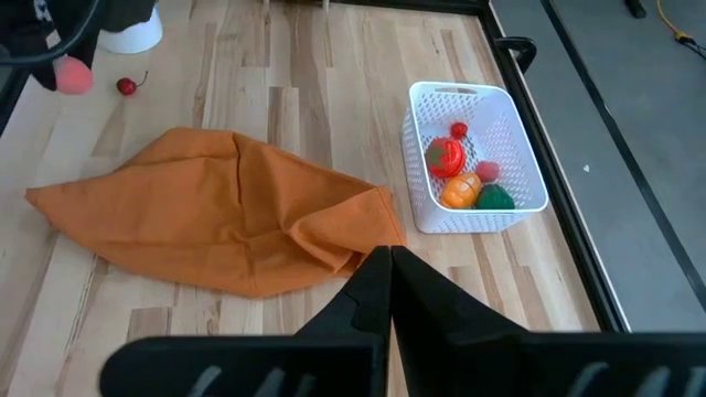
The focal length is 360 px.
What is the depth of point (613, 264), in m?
1.52
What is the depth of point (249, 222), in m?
0.41
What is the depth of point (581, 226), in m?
0.48
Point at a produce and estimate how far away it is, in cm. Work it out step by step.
Location: (466, 175)
Opposite edges: (445, 184), (478, 195)
Size in the image = sqrt((478 - 445)^2 + (195 - 184)^2) = 35 px
Real size ≈ 4.5 cm
Depth = focal length * real size / size in the image = 360 * 4.5 / 35 = 46.3 cm
